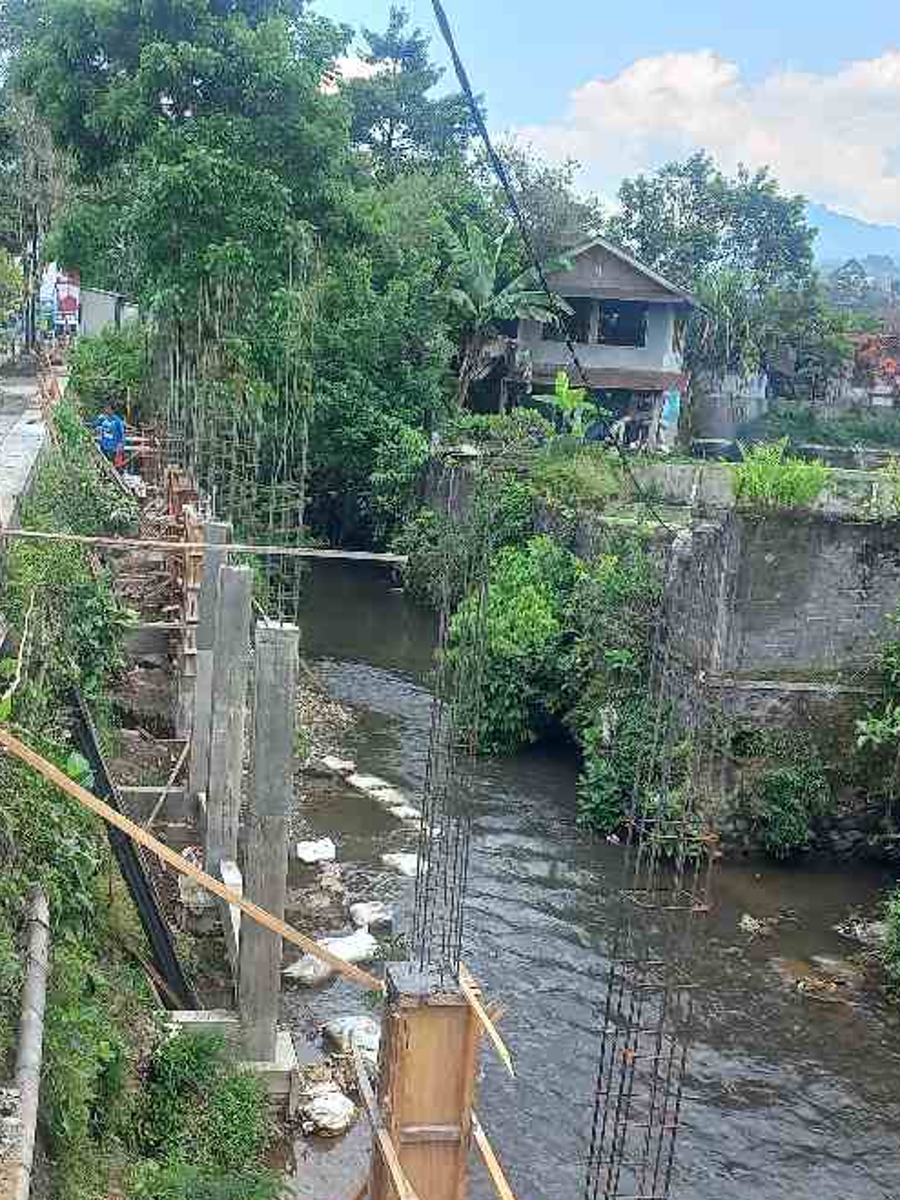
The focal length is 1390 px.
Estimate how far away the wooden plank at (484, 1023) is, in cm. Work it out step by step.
Edge pixels: (460, 969), (513, 1077)
Physical span ≈ 40.5 cm
Span in the image = sqrt((513 - 460)^2 + (1077 - 969)^2) = 120 px
Depth = focal length * physical span / span in the image = 1390 * 40.5 / 120 = 469.1 cm
